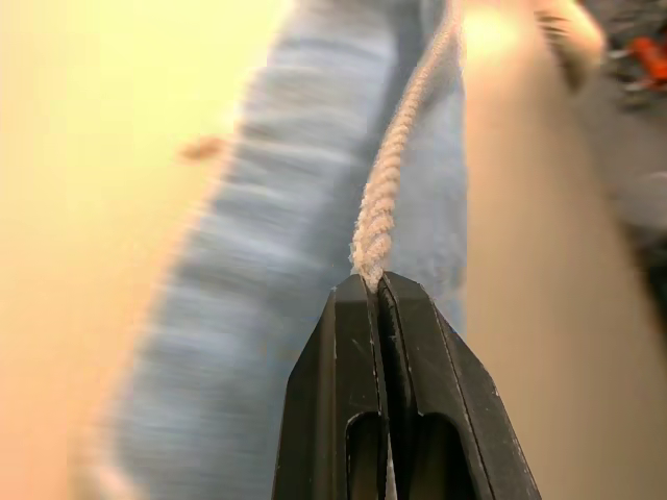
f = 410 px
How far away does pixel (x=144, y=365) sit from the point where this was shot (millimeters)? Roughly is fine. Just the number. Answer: 164
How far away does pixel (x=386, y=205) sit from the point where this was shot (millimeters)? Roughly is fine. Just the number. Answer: 119
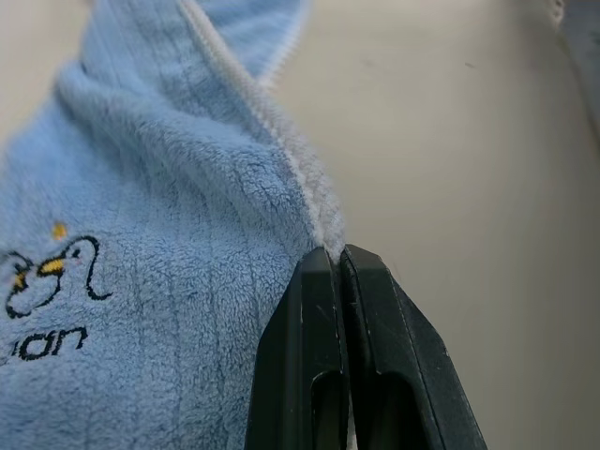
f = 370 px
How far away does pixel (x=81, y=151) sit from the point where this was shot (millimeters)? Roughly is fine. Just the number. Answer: 142
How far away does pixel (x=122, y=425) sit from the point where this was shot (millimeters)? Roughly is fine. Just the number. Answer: 82
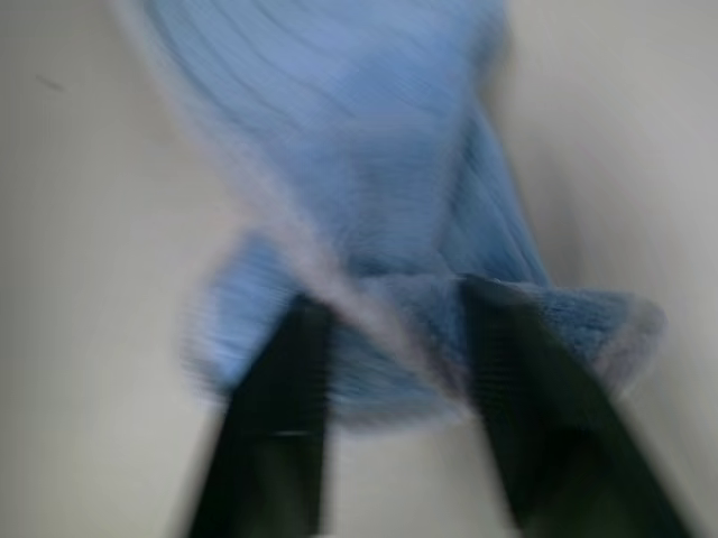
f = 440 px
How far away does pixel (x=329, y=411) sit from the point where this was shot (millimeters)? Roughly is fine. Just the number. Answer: 73
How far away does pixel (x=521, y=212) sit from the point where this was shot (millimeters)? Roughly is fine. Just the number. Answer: 147
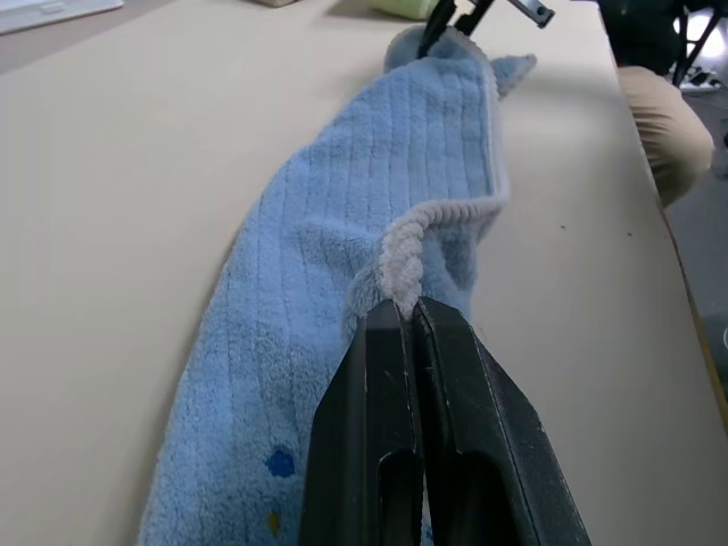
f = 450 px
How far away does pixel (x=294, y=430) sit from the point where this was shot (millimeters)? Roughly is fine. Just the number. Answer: 142
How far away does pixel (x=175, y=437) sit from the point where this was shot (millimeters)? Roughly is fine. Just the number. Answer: 144
